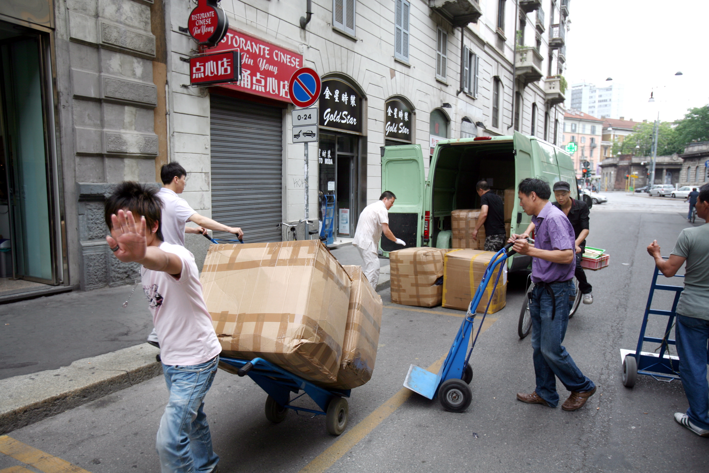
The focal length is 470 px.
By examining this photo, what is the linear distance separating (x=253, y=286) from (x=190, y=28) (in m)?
6.40

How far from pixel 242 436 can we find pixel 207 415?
450 mm

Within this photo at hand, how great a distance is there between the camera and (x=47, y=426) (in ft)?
11.1

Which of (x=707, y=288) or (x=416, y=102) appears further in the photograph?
(x=416, y=102)

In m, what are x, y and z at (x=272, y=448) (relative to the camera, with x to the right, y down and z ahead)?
(-0.54, 1.39, 3.08)

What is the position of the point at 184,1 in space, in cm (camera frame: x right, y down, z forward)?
(-276, -381, 760)

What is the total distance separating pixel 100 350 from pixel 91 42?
4348mm

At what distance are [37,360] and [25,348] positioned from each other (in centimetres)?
40

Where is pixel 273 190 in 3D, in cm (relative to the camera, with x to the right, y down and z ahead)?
(-172, -97, 998)

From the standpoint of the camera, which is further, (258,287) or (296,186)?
(296,186)

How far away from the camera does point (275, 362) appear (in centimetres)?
251

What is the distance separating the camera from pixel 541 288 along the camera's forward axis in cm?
364

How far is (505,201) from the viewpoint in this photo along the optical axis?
875 centimetres

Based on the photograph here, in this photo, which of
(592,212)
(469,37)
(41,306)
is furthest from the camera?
(592,212)

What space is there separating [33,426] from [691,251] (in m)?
4.78

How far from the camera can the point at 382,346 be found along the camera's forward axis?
5129 mm

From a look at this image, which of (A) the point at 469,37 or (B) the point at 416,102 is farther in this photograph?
(A) the point at 469,37

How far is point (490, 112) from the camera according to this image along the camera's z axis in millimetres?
22047

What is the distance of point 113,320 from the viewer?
538 centimetres

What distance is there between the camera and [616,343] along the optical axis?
5156 millimetres

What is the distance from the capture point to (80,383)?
12.3 feet

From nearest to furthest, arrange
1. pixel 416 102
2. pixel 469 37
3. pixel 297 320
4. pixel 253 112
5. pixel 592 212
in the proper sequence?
pixel 297 320, pixel 253 112, pixel 416 102, pixel 469 37, pixel 592 212

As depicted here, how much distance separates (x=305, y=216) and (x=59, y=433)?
15.2 ft
